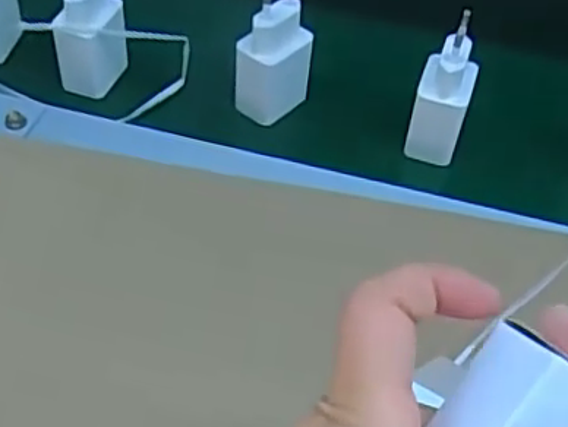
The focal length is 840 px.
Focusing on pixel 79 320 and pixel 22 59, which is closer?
pixel 79 320

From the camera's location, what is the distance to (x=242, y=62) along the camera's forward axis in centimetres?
46.8

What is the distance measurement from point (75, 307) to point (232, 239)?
10.2cm

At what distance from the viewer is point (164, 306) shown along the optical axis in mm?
469

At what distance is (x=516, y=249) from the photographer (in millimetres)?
502

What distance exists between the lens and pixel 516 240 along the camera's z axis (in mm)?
502

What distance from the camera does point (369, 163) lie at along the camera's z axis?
0.656 m

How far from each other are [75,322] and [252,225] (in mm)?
120

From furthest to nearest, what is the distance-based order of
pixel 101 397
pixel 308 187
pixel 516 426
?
pixel 308 187, pixel 101 397, pixel 516 426

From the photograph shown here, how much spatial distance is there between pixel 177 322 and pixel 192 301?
1.5cm

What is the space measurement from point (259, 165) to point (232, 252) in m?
0.055

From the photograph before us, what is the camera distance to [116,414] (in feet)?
1.454

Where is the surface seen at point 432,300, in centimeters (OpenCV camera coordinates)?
(3.8, 2.2, 21.7)

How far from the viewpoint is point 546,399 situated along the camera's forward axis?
0.621 ft

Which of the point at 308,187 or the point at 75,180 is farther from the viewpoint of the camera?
the point at 308,187

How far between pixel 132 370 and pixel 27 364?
6.0 cm

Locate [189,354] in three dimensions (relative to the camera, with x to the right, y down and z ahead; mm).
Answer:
(-54, 80, 472)

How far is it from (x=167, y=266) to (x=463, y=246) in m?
0.177

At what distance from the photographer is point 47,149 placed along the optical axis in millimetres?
440

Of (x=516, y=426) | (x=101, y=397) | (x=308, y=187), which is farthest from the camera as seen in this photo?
(x=308, y=187)

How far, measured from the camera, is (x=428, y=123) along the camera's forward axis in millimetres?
469

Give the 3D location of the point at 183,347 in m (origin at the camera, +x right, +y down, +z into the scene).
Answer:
(-0.057, 0.076, 0.471)
